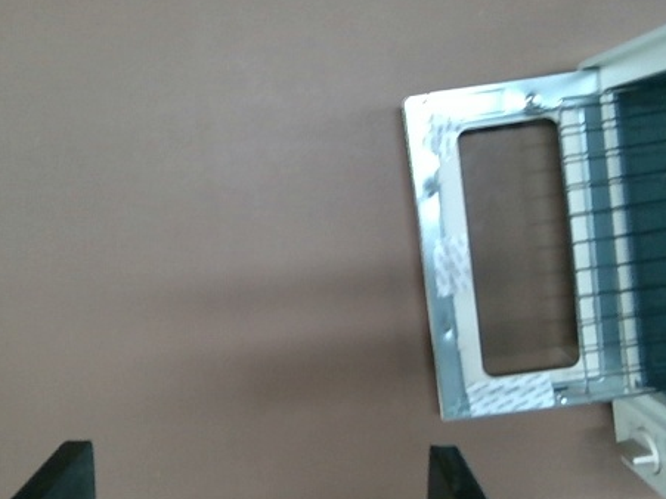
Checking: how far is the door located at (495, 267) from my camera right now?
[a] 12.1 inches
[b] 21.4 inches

[b]

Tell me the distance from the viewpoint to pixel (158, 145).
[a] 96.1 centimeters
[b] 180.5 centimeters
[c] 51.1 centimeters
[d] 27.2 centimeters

[c]

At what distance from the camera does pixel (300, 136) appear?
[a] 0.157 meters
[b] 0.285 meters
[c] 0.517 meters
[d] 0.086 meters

[c]

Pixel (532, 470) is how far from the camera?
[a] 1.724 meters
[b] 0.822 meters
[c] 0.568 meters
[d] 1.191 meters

[c]

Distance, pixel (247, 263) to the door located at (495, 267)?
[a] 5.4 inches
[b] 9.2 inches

[b]

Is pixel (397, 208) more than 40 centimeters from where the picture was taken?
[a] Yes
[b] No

[a]

